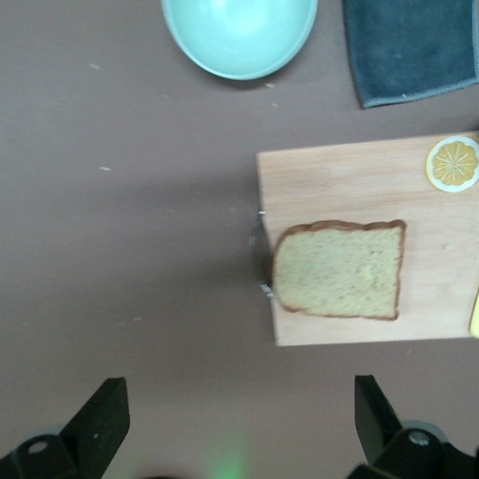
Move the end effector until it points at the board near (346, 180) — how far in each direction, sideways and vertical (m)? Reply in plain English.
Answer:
Move 0.099 metres to the right and 0.096 metres up.
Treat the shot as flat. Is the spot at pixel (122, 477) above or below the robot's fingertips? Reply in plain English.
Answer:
The spot at pixel (122, 477) appears below the robot's fingertips in the shot.
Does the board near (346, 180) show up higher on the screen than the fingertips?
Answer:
Yes.
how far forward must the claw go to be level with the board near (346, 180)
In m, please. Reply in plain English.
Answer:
Approximately 0.267 metres.
